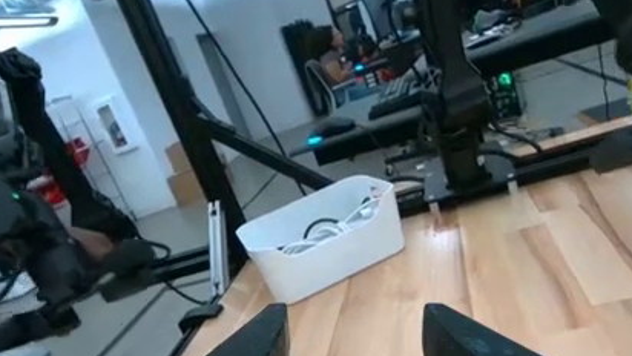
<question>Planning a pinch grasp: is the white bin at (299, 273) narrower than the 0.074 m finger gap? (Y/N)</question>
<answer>N</answer>
